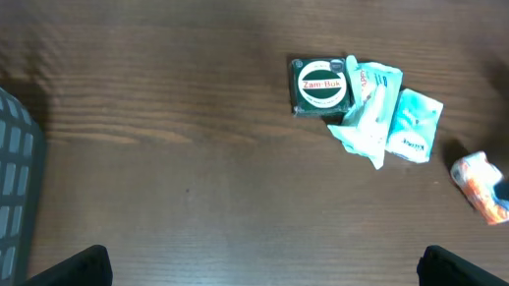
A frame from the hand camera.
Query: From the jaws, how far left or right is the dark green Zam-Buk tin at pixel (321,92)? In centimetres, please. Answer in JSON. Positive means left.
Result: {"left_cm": -6.8}
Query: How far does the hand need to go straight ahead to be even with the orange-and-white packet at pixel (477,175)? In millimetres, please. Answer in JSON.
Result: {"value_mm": 236}
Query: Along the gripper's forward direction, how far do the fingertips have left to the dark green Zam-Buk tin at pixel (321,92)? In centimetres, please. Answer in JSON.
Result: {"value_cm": 28.3}
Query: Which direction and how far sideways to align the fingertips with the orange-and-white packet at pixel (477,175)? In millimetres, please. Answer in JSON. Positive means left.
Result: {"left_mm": -241}
